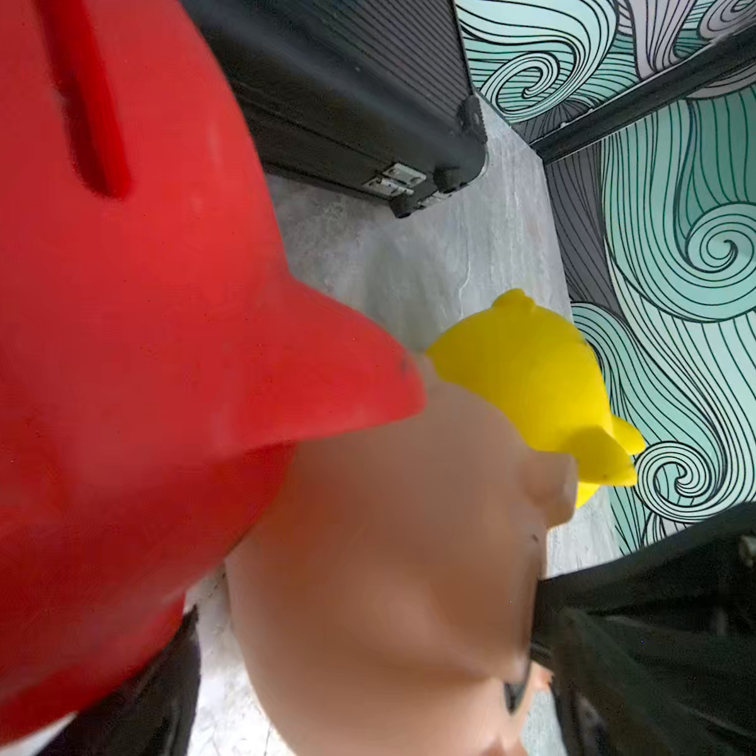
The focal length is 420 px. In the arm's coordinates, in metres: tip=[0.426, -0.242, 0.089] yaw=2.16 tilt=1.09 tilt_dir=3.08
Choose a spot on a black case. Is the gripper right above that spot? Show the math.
Black case: at (348, 74)
Spot straight below the gripper: (199, 594)
Offset right in the picture ≈ 0.001 m
Offset up in the picture ≈ 0.171 m
Picture right, in the arm's axes = (cos(yaw), sin(yaw)) = (cos(2.16), sin(2.16)) = (-0.556, 0.831)
Picture up, in the arm's axes = (-sin(yaw), cos(yaw)) = (-0.831, -0.556)
Move = offset right * picture right + offset up * picture up = 0.001 * (-0.556, 0.831) + 0.171 * (-0.831, -0.556) = (-0.143, -0.094) m
Goal = tip + move = (0.426, -0.242) + (-0.143, -0.094) = (0.283, -0.336) m
Distance to move = sqrt((-0.143)^2 + (-0.094)^2) = 0.171 m
Lined up (within 0.02 m)? 0.171 >= 0.02, so no
